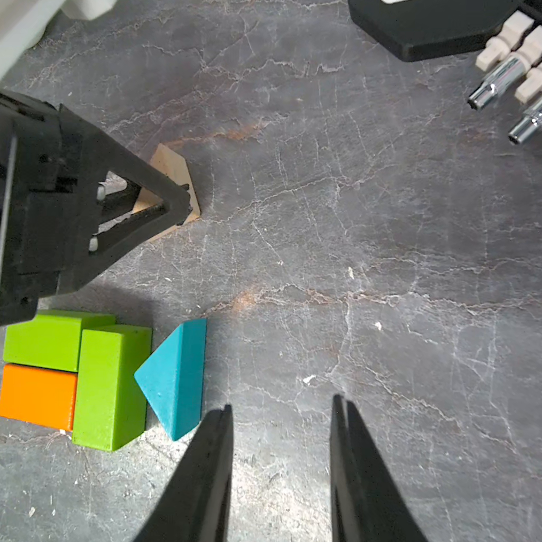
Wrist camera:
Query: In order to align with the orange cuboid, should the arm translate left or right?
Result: left
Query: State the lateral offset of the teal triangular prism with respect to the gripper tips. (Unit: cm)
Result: 5.7 centimetres left
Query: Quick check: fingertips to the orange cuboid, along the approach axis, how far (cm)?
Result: roughly 9.6 centimetres
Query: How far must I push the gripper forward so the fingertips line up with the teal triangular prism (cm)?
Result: roughly 8.1 centimetres
